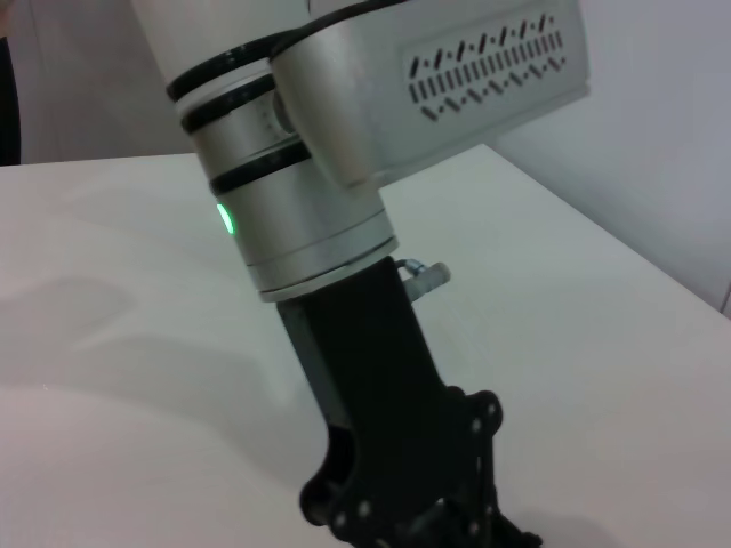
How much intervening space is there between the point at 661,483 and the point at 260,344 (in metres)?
0.257

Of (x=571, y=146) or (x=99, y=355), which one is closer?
(x=99, y=355)

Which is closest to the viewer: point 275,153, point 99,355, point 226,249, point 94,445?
point 275,153

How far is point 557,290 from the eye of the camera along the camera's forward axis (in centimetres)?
55.6

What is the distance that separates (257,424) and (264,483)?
0.045 metres

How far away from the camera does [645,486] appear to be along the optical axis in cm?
38.2

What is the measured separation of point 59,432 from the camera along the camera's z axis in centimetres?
38.5

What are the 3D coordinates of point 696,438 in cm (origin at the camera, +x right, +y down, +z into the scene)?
(19.4, 9.8, 41.9)

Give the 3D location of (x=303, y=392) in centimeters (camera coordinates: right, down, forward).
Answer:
(-4.3, 7.1, 42.4)

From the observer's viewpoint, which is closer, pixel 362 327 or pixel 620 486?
pixel 362 327

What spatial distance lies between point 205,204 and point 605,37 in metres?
0.416

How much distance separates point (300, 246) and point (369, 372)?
0.162ft

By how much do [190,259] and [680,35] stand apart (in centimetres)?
45.0

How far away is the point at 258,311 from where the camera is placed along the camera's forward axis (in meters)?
0.499

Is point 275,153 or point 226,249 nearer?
point 275,153

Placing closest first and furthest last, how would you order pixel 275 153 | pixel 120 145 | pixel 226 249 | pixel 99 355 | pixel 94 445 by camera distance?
pixel 275 153
pixel 94 445
pixel 99 355
pixel 226 249
pixel 120 145

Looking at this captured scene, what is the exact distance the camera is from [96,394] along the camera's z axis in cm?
41.3

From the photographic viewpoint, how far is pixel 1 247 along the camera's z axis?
549 mm

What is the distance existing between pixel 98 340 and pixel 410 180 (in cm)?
37.3

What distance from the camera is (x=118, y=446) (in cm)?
37.8

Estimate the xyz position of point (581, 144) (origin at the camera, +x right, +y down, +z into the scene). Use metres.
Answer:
(0.218, -0.138, 0.725)

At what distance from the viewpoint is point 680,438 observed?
418 mm

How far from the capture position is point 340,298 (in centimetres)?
23.3
